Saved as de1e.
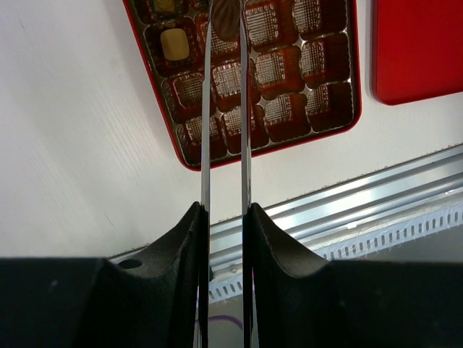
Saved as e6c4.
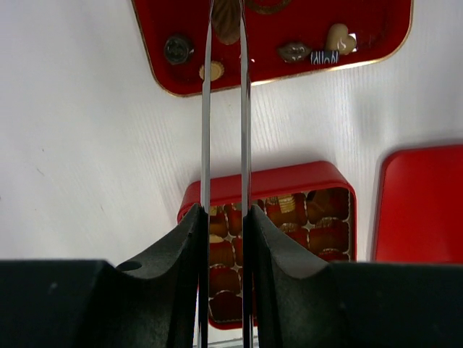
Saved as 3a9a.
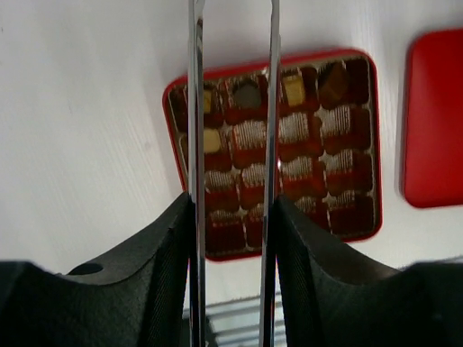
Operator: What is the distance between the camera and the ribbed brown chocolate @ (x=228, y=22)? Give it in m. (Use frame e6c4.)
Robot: 0.150
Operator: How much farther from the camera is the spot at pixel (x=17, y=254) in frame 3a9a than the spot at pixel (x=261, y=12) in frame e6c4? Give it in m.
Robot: 0.166
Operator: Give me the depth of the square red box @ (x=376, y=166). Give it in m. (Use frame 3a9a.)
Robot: 0.321
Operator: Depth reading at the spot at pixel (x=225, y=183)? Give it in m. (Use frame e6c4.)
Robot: 0.317
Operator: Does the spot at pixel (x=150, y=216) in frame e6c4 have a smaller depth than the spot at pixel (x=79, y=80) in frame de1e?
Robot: No
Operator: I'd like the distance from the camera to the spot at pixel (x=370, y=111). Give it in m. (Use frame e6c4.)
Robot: 0.299
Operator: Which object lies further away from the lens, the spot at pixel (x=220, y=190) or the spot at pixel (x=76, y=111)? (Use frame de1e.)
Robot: spot at pixel (x=220, y=190)
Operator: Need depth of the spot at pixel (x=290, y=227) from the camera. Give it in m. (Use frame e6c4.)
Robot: 0.308
